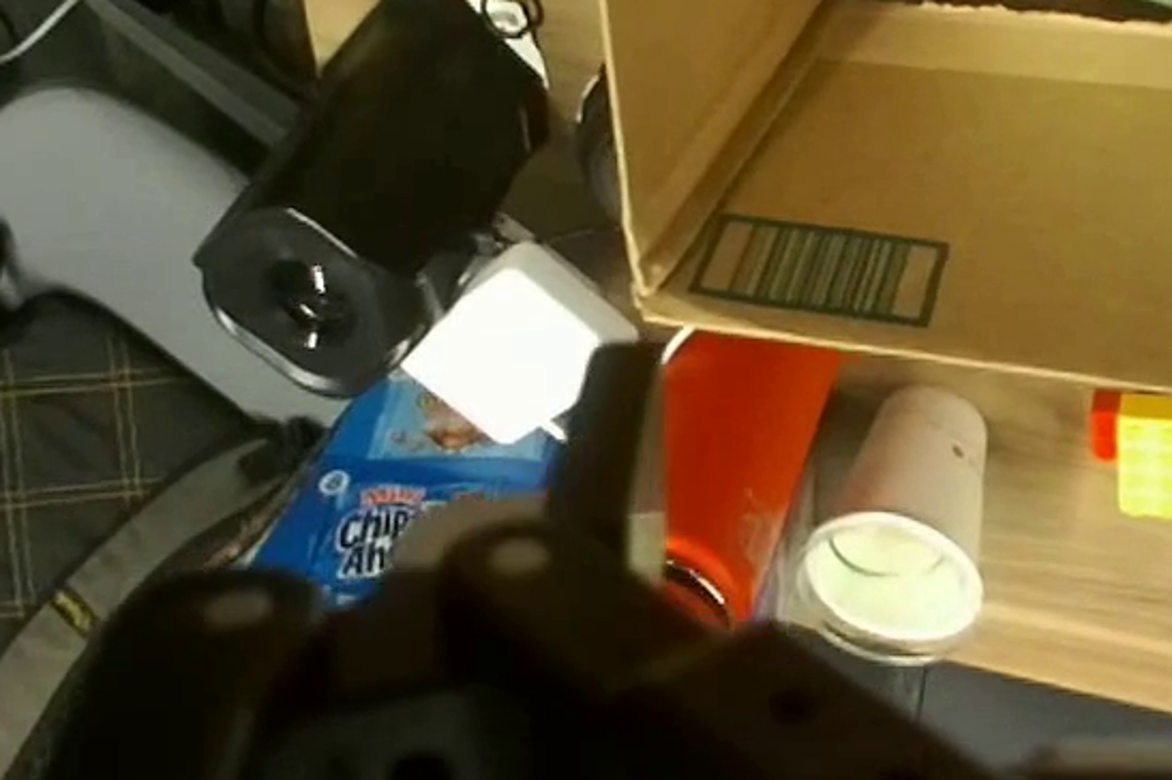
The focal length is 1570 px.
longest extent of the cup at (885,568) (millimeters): 136
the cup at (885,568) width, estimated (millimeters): 78
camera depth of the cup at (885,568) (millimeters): 786
